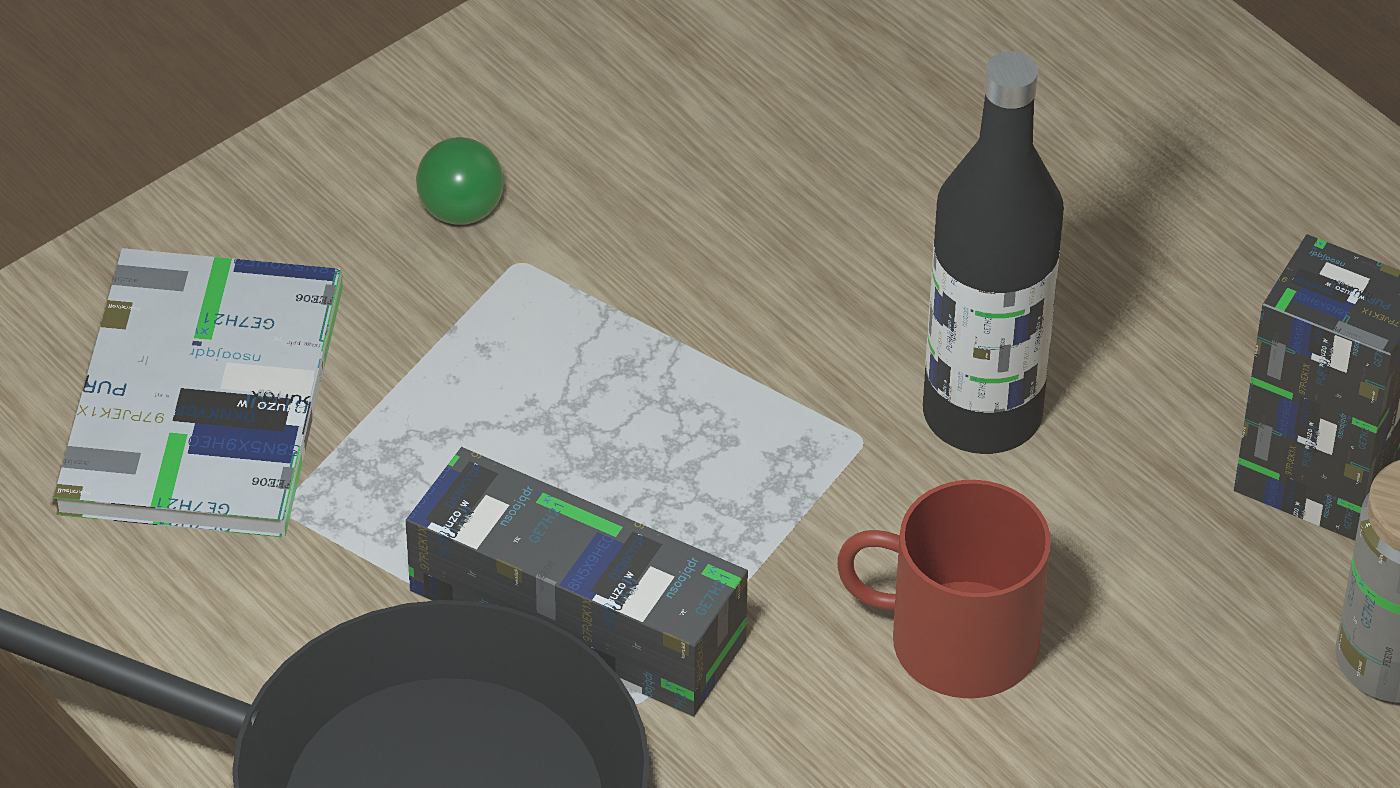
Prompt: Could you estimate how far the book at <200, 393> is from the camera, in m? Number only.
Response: 2.81

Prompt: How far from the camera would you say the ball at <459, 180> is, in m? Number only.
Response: 2.89

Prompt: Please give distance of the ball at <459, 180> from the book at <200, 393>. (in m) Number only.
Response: 0.22

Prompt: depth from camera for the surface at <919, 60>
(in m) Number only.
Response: 3.03

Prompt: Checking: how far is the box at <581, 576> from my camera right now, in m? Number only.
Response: 2.65

